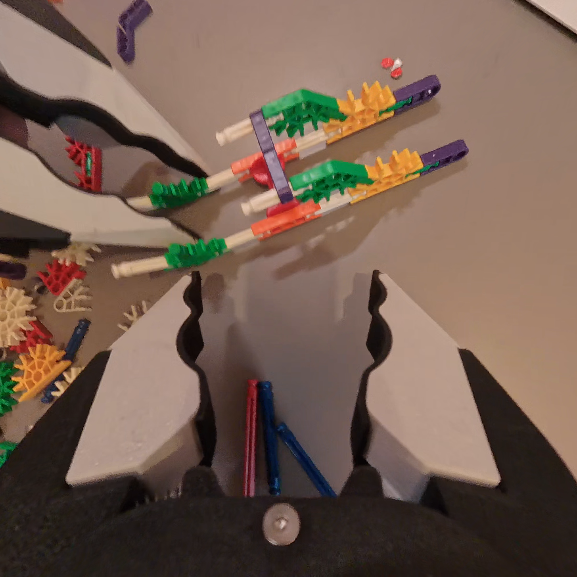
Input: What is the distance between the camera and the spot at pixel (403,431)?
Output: Its depth is about 66 mm.
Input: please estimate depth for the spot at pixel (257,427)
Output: Approximately 167 mm.
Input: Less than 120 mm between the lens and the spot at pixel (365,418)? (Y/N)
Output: Y.
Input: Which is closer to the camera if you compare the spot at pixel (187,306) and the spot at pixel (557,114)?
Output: The spot at pixel (187,306) is the nearer one.
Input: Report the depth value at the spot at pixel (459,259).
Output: Its depth is about 160 mm.
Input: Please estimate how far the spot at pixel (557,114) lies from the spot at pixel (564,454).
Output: roughly 159 mm
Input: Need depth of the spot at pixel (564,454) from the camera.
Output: Estimated at 136 mm.
